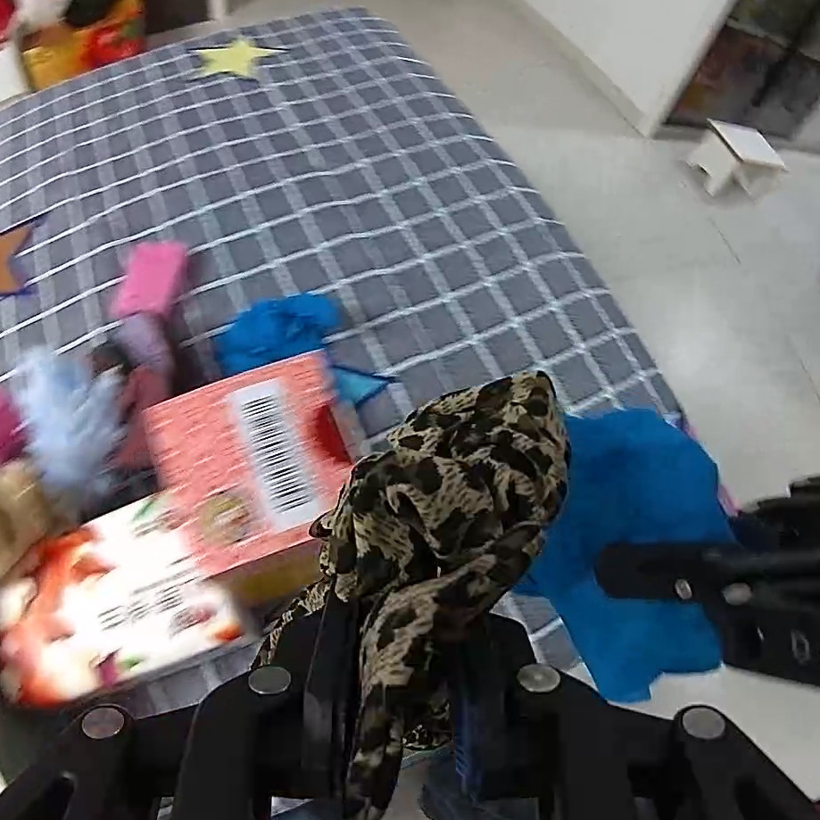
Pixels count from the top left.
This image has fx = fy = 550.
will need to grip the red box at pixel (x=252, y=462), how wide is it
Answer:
Something like 7.3 centimeters.
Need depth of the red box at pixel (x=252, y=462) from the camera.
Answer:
About 20.9 centimeters.
